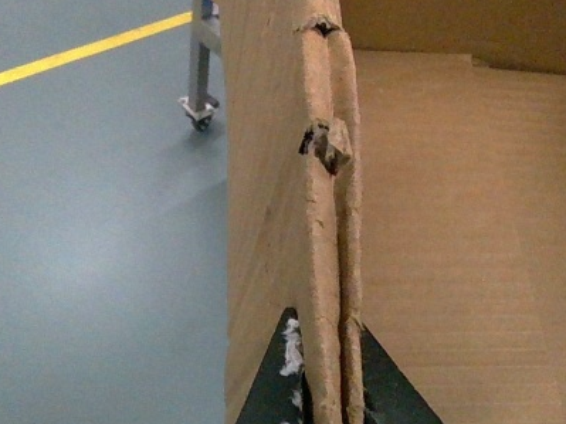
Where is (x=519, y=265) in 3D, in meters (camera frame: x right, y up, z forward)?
(0.121, -0.028, 0.298)

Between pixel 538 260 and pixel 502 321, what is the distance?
1.70 inches

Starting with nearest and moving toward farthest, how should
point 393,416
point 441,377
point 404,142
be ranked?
point 393,416
point 441,377
point 404,142

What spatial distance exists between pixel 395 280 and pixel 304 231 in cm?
20.9

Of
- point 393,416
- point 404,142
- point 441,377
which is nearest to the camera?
point 393,416

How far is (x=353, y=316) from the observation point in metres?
0.080

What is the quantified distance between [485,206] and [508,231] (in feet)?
0.058

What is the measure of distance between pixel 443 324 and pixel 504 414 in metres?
0.046

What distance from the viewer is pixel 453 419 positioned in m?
0.253

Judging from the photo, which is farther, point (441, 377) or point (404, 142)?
point (404, 142)

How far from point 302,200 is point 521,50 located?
1.026ft

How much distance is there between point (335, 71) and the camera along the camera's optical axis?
0.313ft

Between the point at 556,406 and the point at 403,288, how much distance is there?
0.085 meters

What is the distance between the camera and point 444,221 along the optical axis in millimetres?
302

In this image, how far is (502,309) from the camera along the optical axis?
28.4 centimetres

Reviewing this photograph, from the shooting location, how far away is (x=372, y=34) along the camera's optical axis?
1.098 feet

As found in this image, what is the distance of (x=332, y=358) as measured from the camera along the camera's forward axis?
0.075 meters

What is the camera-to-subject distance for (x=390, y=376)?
7.7cm

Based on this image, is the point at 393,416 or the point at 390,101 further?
the point at 390,101

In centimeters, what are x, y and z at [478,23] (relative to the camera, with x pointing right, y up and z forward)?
(11.2, 10.8, 32.7)

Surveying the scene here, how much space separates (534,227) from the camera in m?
0.311

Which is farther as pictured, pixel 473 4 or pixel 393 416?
pixel 473 4

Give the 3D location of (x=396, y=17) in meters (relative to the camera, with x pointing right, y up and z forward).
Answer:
(0.064, 0.110, 0.322)
